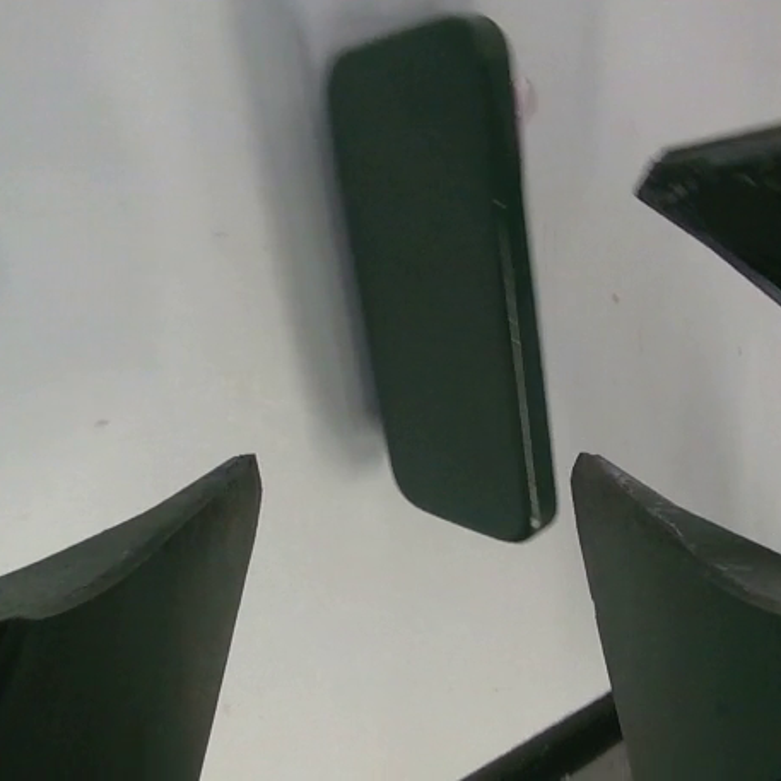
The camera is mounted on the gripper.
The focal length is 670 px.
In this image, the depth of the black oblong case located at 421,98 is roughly 18.7cm.
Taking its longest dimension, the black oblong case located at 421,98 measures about 15.7cm.
